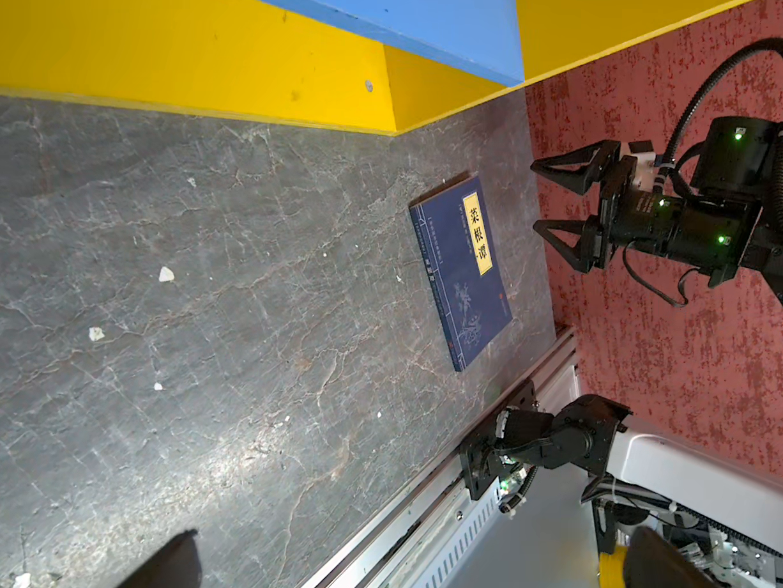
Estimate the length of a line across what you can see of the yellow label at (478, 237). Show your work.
Physical size ~ 9.1 cm
Opposite edges: (469, 195), (486, 271)
Apparent size = sqrt((486 - 469)**2 + (271 - 195)**2) = 78 px
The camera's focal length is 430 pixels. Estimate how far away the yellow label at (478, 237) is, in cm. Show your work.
Depth = focal length * physical size / apparent size = 430 * 9.1 / 78 = 50.2 cm
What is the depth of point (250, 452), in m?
0.30
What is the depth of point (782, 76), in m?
0.56
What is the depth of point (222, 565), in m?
0.29
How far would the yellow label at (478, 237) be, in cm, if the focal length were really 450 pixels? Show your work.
Depth = focal length * physical size / apparent size = 450 * 9.1 / 78 = 52.5 cm
